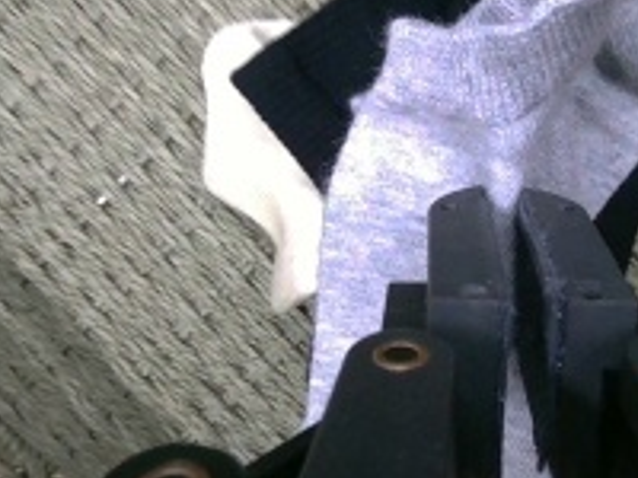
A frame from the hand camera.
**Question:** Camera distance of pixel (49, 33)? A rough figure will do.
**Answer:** 10 in

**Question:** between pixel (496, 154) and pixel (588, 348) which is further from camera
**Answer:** pixel (496, 154)

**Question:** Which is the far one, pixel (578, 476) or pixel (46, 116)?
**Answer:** pixel (46, 116)

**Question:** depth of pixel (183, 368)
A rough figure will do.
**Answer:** 9 in

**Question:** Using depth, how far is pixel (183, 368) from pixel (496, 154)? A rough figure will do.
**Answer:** 6 in

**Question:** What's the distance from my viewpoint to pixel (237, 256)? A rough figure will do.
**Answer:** 9 in

